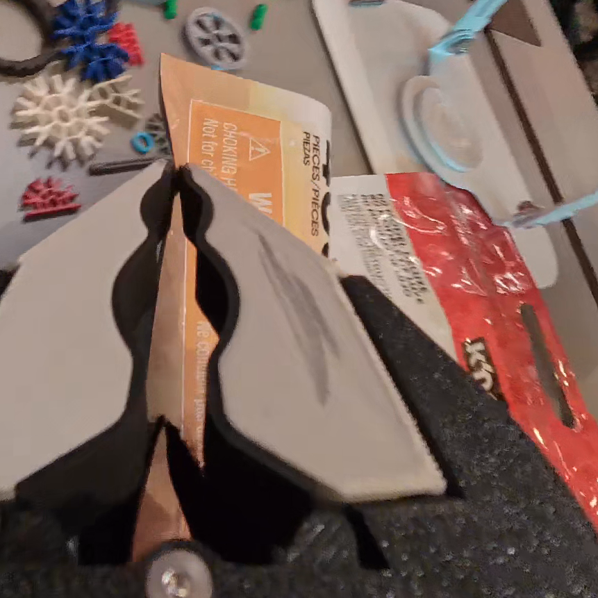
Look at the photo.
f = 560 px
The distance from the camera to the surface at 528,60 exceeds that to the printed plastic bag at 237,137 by 15 inches.
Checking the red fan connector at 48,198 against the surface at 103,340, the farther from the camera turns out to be the red fan connector at 48,198.
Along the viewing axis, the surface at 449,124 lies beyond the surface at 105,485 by 13 inches.
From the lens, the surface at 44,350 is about 3 inches away.
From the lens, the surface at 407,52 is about 16 inches away.
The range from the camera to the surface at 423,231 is 13 inches.
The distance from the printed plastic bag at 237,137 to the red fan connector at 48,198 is 3 inches.
